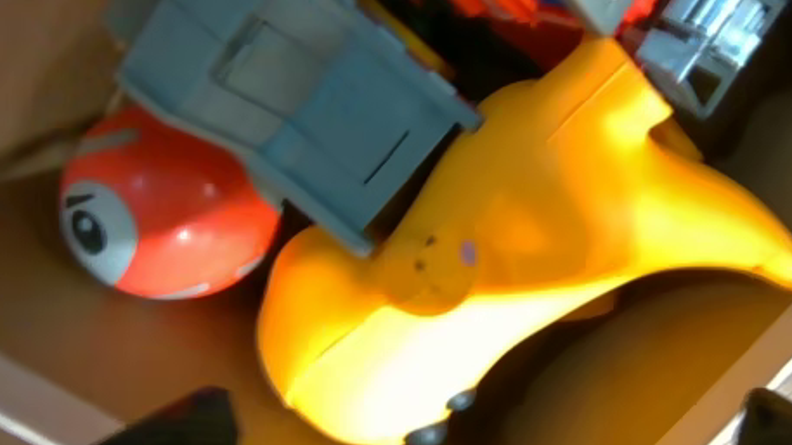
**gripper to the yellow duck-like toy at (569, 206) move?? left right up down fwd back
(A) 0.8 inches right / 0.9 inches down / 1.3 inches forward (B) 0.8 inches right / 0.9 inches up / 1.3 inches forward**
(B)

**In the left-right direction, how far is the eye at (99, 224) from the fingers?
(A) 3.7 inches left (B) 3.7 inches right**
(A)

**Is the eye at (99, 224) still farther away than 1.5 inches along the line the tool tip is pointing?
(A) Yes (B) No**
(A)

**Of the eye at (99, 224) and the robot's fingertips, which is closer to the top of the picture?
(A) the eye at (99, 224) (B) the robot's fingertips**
(A)

